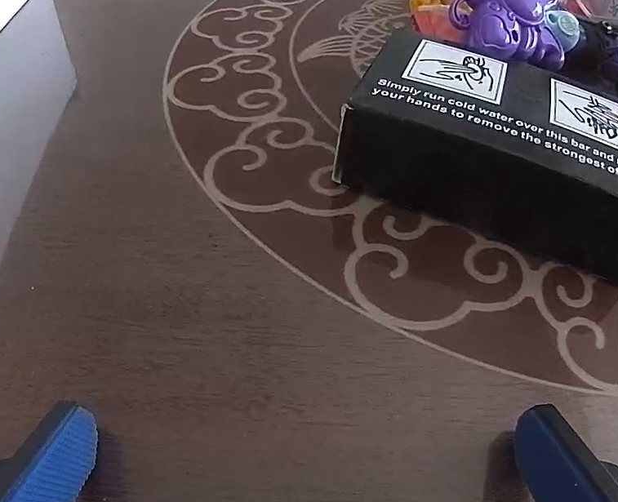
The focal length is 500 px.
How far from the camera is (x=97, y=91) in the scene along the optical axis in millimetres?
189

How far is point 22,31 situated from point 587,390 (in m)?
0.313

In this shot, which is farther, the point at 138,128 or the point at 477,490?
the point at 138,128

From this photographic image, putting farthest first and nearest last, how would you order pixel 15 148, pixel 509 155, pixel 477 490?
pixel 15 148
pixel 509 155
pixel 477 490

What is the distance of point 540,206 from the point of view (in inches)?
5.11

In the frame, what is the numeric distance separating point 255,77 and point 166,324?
0.112m

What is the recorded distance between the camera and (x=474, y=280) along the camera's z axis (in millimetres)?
133

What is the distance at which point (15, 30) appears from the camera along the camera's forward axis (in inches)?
9.31

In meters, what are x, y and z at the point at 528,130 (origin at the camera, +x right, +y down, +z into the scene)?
(0.063, -0.035, 0.131)

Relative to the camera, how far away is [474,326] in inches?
4.88

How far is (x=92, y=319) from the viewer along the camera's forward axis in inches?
4.88

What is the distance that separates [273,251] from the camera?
0.454 feet

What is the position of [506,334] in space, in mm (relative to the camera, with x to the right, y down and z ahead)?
(52, 22, 123)

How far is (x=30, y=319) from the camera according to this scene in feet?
0.405

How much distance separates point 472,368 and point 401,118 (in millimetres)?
69

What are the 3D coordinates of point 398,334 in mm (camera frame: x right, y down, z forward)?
(23, 21, 123)

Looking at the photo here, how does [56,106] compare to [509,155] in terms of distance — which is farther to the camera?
[56,106]

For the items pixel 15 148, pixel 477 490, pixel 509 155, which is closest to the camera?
pixel 477 490

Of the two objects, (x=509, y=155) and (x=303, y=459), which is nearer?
(x=303, y=459)

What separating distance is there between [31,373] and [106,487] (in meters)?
0.038

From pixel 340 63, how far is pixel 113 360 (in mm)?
147

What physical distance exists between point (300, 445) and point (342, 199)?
7.5cm

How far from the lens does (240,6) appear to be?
234 millimetres
